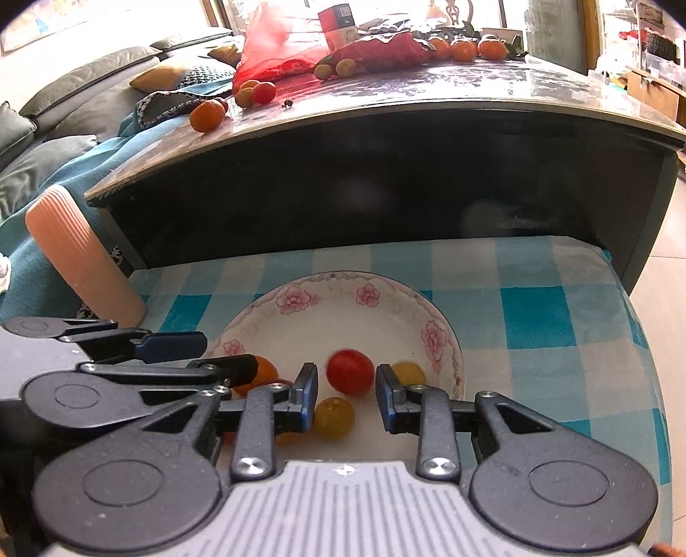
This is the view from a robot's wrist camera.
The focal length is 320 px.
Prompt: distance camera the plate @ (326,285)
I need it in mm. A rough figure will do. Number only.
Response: 251

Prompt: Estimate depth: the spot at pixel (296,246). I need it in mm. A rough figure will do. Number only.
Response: 318

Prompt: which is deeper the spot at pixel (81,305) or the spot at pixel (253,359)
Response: spot at pixel (81,305)

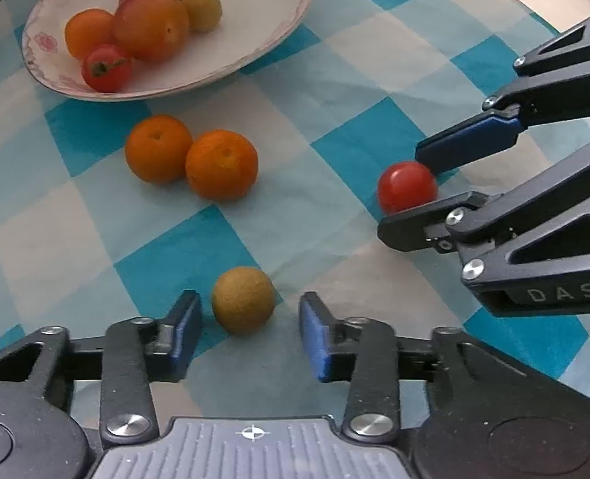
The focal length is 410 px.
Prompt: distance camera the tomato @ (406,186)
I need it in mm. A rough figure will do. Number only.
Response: 173

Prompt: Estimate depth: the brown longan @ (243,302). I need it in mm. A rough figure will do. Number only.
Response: 147

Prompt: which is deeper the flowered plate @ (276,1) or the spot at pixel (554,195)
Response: flowered plate @ (276,1)

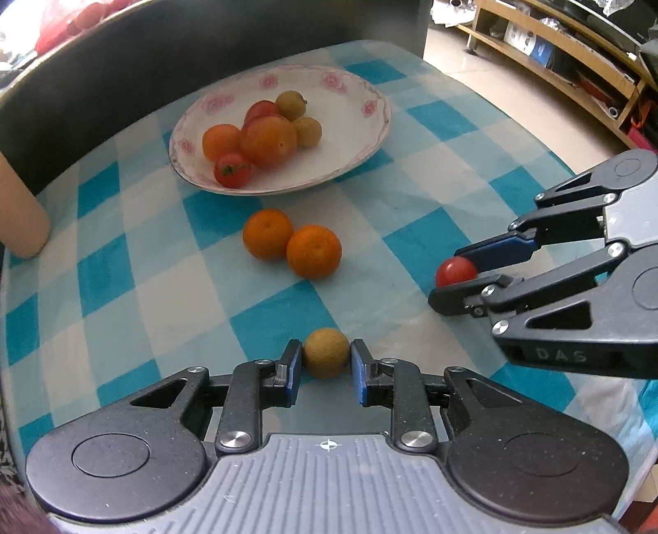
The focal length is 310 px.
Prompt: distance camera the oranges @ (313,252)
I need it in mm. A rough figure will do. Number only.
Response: 175

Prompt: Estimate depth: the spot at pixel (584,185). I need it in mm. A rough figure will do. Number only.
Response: 117

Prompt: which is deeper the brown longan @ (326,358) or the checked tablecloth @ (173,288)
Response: checked tablecloth

